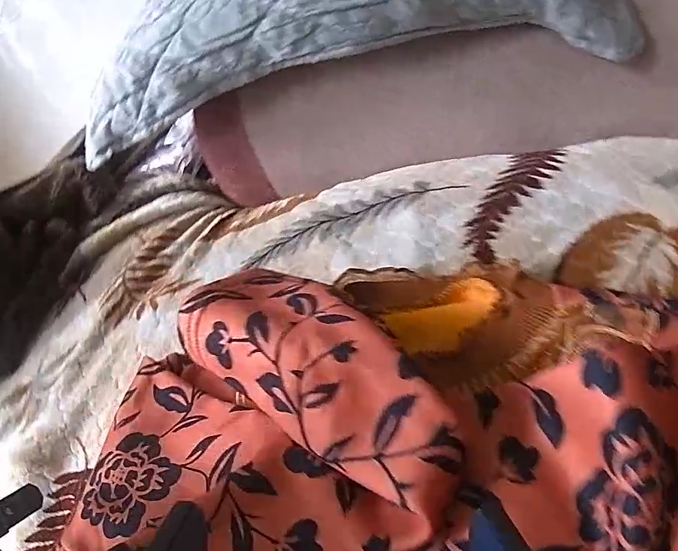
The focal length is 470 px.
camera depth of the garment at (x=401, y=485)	7.4 inches
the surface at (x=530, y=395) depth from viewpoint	8.5 inches
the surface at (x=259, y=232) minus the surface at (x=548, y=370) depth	10.9 inches
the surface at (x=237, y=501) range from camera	9.0 inches
